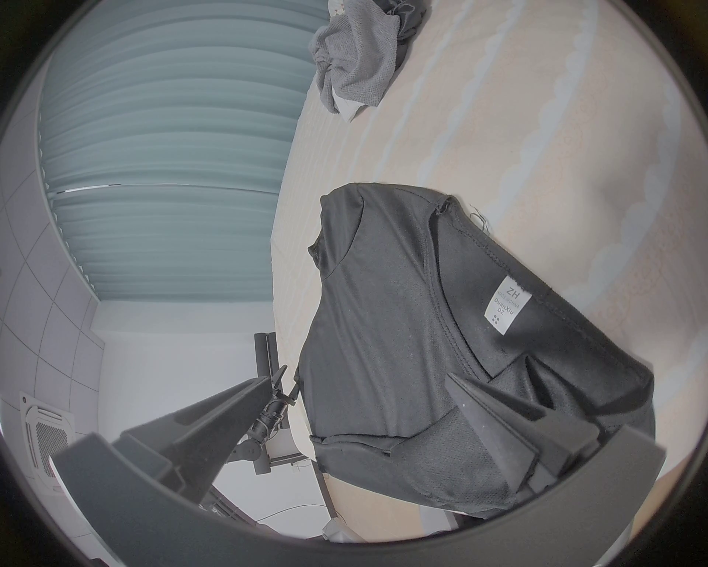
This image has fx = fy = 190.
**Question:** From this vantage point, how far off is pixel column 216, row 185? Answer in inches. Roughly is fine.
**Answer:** About 47 inches

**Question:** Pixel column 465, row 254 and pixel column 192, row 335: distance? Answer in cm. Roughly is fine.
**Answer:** About 261 centimetres

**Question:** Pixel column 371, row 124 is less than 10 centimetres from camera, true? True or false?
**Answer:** False

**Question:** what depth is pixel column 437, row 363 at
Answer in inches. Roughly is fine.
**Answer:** About 6 inches

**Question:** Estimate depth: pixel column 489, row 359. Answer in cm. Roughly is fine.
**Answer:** About 11 centimetres

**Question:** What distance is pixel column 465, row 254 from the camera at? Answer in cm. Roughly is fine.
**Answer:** About 13 centimetres

